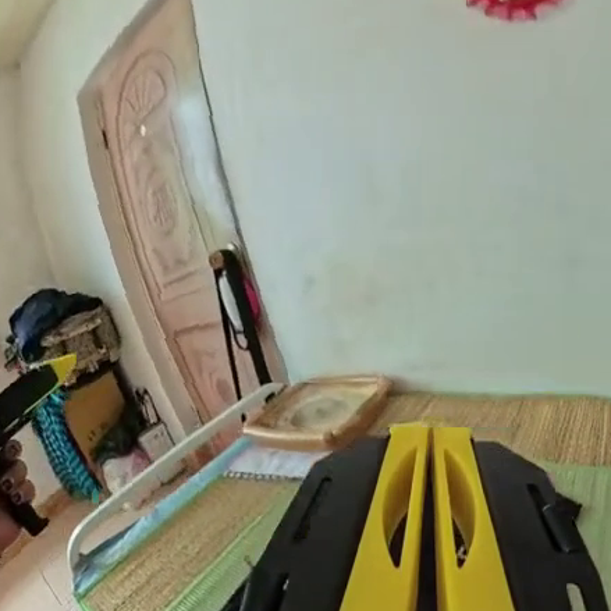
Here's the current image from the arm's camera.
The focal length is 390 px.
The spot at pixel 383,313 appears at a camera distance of 1.17 meters.
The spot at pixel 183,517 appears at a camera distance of 0.90 meters.
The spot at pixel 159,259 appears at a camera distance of 1.93 meters.
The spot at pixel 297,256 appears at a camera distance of 1.32 meters.
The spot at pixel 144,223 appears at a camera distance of 1.92 meters.
